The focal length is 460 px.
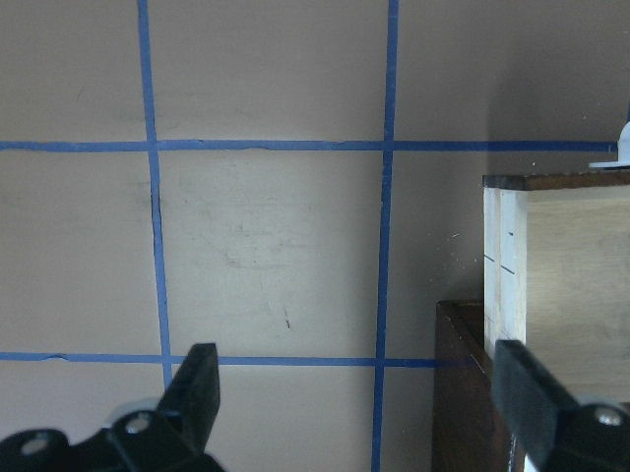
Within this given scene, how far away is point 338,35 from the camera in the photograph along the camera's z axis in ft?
1.459

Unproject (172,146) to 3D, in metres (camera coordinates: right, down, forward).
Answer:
(-0.153, -0.091, 0.470)

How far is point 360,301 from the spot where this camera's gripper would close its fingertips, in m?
0.344

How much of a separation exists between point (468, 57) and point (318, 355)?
34.7cm

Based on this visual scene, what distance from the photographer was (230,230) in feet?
1.598

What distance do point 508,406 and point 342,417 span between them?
1.414 ft

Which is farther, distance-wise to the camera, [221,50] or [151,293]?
[151,293]

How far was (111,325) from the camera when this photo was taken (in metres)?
0.512

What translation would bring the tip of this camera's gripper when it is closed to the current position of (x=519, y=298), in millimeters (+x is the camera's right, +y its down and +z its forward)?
(122, 4, 152)

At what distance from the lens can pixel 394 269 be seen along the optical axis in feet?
1.615

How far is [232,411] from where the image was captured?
1.744ft

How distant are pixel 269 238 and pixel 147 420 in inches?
15.37

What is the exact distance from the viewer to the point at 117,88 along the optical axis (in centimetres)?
45.9

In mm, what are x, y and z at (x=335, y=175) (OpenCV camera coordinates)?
(13, -61, 473)

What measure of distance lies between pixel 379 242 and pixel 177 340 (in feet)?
0.819

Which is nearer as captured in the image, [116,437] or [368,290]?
[116,437]

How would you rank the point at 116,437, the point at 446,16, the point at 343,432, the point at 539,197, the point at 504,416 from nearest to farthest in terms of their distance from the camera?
the point at 116,437 < the point at 504,416 < the point at 539,197 < the point at 446,16 < the point at 343,432

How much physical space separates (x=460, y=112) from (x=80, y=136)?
1.264 feet

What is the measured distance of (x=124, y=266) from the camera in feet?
1.633

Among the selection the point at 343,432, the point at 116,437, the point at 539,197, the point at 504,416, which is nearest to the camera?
the point at 116,437

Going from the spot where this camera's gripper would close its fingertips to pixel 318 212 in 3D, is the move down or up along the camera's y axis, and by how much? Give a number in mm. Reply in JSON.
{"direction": "up", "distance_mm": 62}

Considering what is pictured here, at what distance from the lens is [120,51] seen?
0.452m

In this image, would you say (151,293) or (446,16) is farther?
(151,293)

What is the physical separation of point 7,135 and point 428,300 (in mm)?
473

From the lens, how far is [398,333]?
507 millimetres

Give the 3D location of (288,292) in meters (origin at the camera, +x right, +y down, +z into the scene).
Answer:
(-0.037, 0.063, 0.500)

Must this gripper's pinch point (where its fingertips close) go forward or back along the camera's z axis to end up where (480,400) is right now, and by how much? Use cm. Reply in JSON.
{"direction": "forward", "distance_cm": 20.1}
